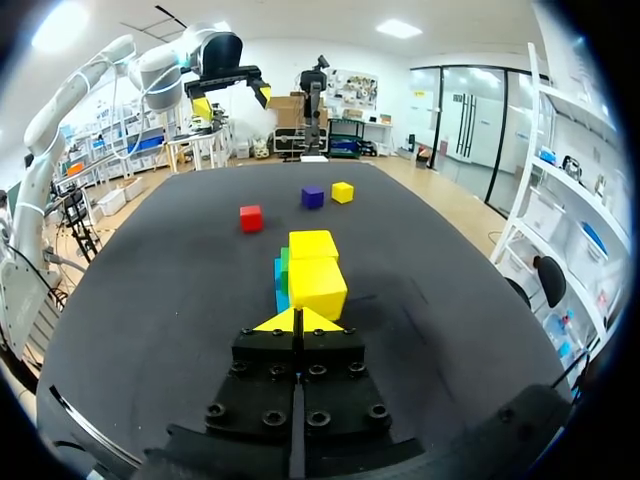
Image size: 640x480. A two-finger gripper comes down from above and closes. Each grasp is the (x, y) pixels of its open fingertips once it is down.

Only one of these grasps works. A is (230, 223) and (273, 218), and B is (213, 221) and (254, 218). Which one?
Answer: A

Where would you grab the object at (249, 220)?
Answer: [[235, 224], [268, 220]]

